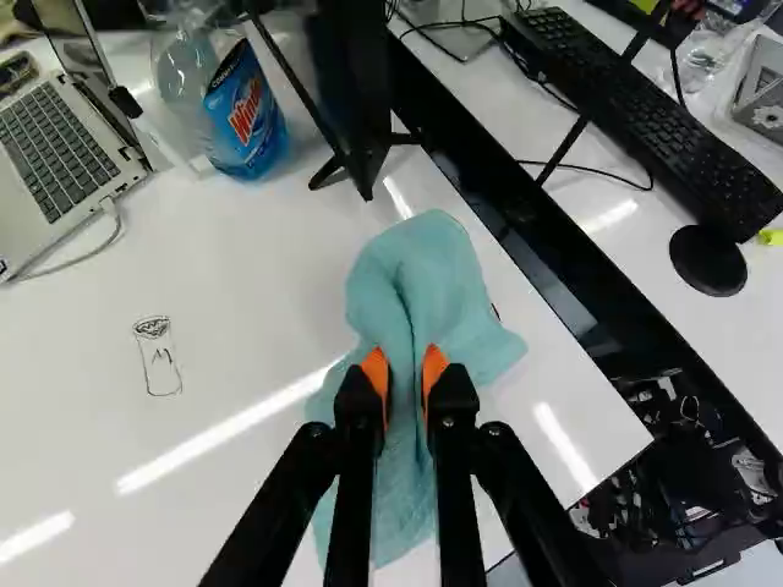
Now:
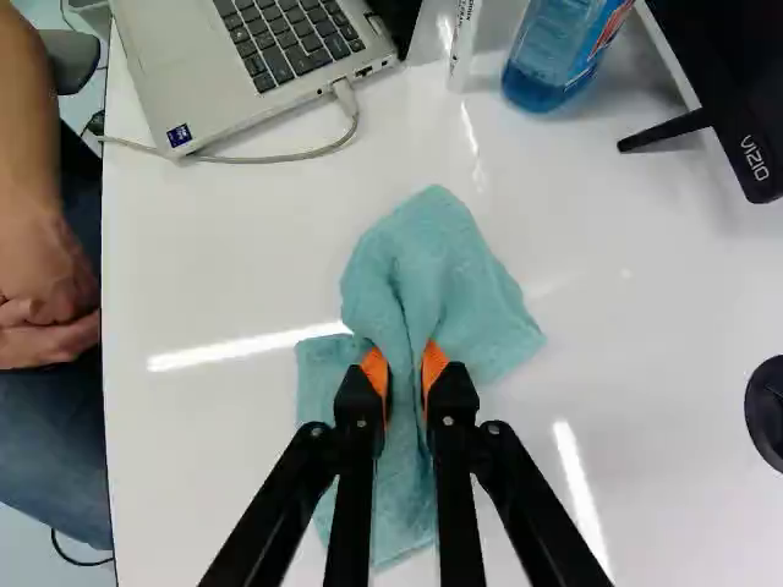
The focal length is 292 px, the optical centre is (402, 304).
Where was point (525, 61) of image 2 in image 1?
[213, 156]
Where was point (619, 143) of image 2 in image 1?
[309, 185]
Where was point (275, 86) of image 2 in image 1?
[61, 215]
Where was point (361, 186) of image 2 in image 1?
[129, 265]
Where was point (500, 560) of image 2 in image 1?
[249, 496]
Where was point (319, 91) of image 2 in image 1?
[92, 209]
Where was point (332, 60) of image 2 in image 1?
[98, 186]
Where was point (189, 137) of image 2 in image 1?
[5, 267]
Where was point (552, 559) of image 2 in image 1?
on the gripper
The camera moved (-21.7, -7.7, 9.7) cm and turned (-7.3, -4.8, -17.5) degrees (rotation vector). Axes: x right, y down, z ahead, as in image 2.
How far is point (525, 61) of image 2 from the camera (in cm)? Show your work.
Same point in image 1: (213, 156)
Lens distortion: small
Corrected for the turn = (213, 156) rotated by (7.3, 4.8, 17.5) degrees = (291, 64)
Parallax in x = 291 − 525 = -234 px
Pixels from centre = 291 − 402 = -111 px
Depth = (focal length × move right − pixels from centre × move ahead) ÷ parallax = (292 × (-21.7) − (-111) × 9.7) ÷ (-234) = (-6336.4 − (-1076.7)) ÷ (-234) = -5259.7 ÷ (-234) = 22.5 cm
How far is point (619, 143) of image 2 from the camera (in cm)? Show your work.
Same point in image 1: (309, 185)
Lens distortion: small
Corrected for the turn = (309, 185) rotated by (7.3, 4.8, 17.5) degrees = (377, 122)
Parallax in x = 377 − 619 = -242 px
Pixels from centre = 377 − 402 = -25 px
Depth = (focal length × move right − pixels from centre × move ahead) ÷ parallax = (292 × (-21.7) − (-25) × 9.7) ÷ (-242) = (-6336.4 − (-242.5)) ÷ (-242) = -6093.9 ÷ (-242) = 25.2 cm
